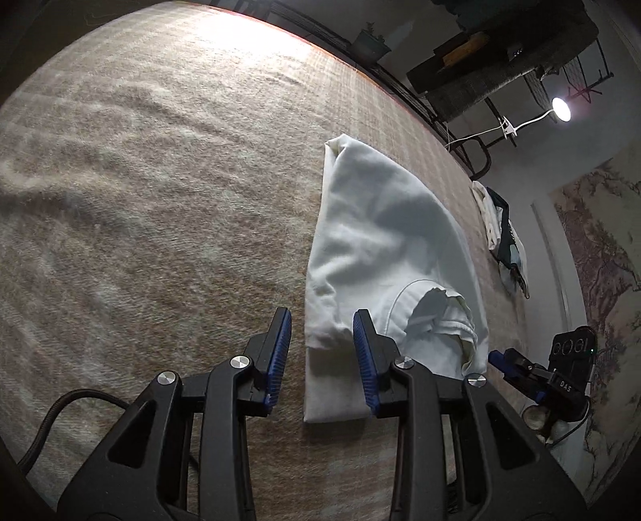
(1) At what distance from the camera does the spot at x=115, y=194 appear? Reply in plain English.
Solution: The spot at x=115, y=194 has a depth from the camera of 9.7 cm.
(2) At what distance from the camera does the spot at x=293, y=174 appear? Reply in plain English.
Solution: The spot at x=293, y=174 has a depth from the camera of 17.8 cm.
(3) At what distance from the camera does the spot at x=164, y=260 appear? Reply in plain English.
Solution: The spot at x=164, y=260 has a depth from the camera of 10.6 cm.
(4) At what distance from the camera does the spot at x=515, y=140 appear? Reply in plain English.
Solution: The spot at x=515, y=140 has a depth from the camera of 119.7 cm.
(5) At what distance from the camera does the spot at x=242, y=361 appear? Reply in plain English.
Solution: The spot at x=242, y=361 has a depth from the camera of 7.8 cm.
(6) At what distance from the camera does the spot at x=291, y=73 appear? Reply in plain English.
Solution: The spot at x=291, y=73 has a depth from the camera of 23.9 cm.
